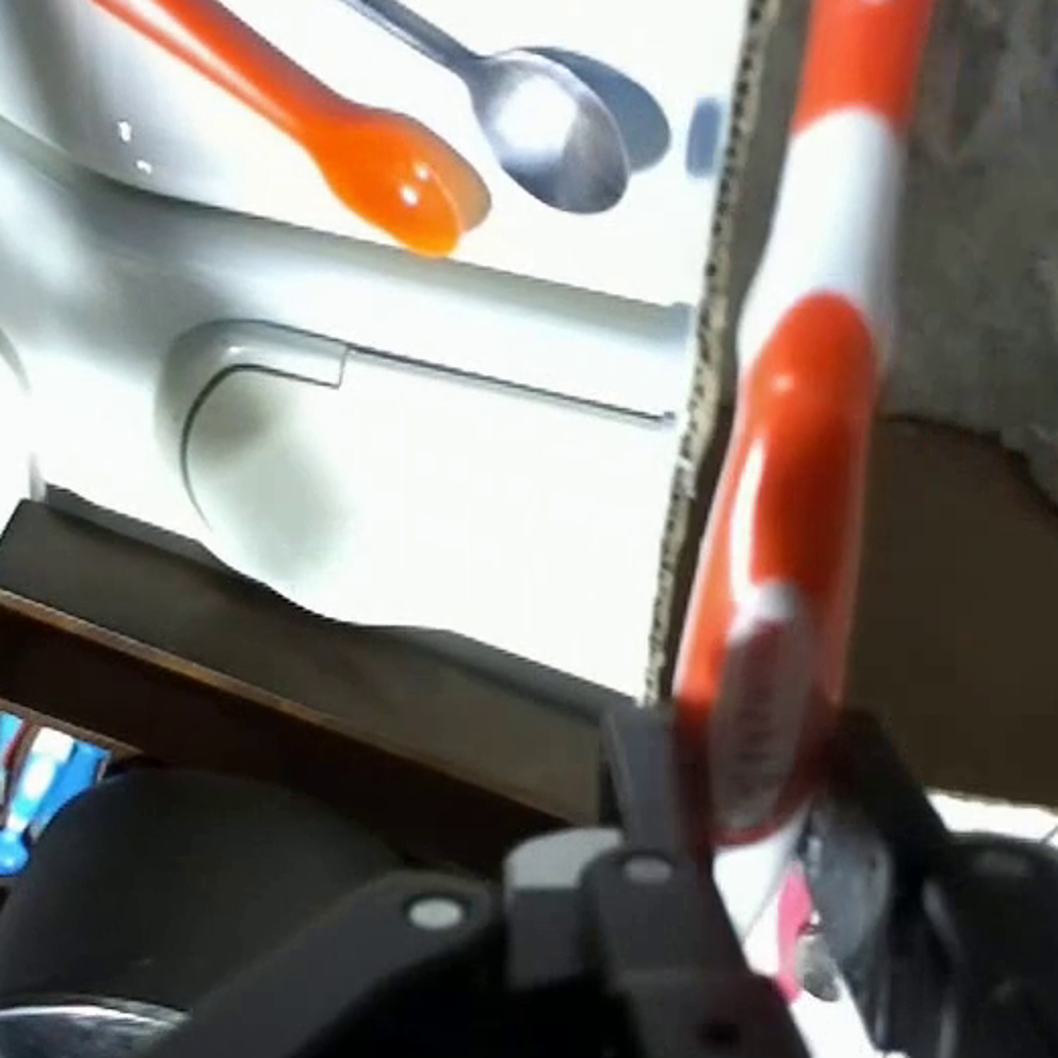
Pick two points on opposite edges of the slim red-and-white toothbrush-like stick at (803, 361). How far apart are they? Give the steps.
Physical span ≈ 1.3 cm
Endpoints: (746, 353), (884, 373)
Apparent span = sqrt((884 - 746)^2 + (373 - 353)^2) = 139 px
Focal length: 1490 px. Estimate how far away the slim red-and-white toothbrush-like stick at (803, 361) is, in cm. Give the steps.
Depth = focal length * physical span / apparent span = 1490 * 1.3 / 139 = 13.9 cm
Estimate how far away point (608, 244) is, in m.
0.49
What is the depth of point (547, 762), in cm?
62.0
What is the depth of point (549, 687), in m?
0.64
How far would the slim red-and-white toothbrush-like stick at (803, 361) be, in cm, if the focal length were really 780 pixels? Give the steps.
Depth = focal length * physical span / apparent span = 780 * 1.3 / 139 = 7.3 cm
